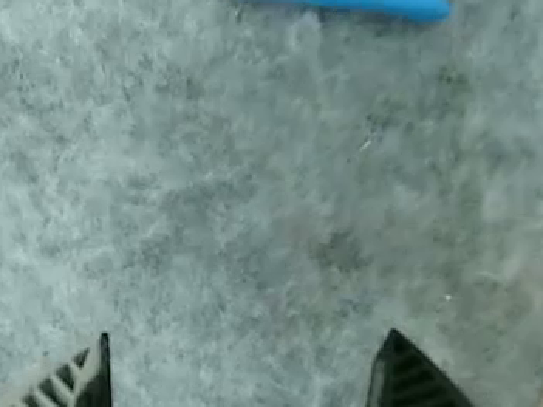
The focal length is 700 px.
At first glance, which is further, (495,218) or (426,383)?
(495,218)

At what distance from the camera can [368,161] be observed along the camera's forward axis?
0.16m

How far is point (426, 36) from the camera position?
15.9 centimetres

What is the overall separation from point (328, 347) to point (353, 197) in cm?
3.4

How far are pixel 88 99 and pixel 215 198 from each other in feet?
0.11

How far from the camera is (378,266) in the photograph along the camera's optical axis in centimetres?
15.9

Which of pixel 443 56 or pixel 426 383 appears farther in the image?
pixel 443 56

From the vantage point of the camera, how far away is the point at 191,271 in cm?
15.2

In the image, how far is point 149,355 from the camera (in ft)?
0.50

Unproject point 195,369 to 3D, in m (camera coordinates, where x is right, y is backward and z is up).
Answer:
(-0.017, -0.154, -0.037)

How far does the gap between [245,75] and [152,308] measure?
5.4 cm

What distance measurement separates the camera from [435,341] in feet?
0.53

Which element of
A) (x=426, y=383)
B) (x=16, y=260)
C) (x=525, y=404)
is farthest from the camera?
(x=525, y=404)

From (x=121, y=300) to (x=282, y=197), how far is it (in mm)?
42

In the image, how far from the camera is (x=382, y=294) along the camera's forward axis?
0.16 m

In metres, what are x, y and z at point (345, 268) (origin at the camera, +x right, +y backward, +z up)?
(0.016, -0.158, -0.014)

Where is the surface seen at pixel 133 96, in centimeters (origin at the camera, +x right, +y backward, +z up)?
(-2.9, -14.8, 2.3)

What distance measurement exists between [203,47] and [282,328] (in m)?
0.06

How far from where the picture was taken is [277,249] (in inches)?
6.11

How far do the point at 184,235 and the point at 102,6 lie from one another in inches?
2.00

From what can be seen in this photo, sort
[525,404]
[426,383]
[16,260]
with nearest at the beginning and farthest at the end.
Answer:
[426,383] → [16,260] → [525,404]

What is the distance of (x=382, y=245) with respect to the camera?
159 mm
